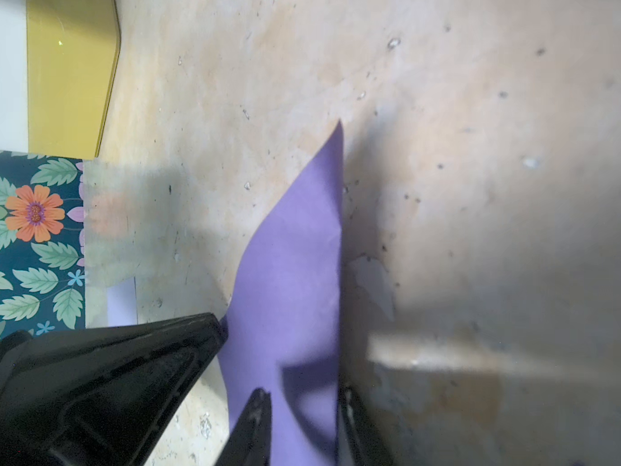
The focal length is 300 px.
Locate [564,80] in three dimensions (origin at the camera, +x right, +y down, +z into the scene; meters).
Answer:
(0.049, -0.027, 0.061)

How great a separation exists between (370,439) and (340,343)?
2.9 cm

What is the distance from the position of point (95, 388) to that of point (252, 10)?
166 mm

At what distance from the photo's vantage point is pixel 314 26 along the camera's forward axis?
0.358 feet

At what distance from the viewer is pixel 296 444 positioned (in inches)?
4.20

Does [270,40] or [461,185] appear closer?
[461,185]

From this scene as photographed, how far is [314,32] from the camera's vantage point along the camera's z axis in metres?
0.11

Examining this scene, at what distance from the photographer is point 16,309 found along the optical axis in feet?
1.81

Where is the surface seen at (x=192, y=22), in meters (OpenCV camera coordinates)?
(-0.074, -0.122, 0.184)

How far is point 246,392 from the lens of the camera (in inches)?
5.33

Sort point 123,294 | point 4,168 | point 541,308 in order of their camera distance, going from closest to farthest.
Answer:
1. point 541,308
2. point 123,294
3. point 4,168

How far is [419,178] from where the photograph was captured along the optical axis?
0.268 feet

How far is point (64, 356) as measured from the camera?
0.12 m

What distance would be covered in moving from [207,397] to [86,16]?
370 mm

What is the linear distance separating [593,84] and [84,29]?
1.324 ft

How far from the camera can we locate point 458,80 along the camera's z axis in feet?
0.24

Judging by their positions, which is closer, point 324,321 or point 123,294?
point 324,321

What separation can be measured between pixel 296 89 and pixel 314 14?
2.4 centimetres

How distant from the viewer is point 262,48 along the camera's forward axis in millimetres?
131

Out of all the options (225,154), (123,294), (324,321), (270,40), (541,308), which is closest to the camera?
(541,308)

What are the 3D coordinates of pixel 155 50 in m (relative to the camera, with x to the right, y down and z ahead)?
(-0.124, -0.136, 0.234)

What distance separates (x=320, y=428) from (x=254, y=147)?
10.6 centimetres

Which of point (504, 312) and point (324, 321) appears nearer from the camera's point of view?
point (504, 312)
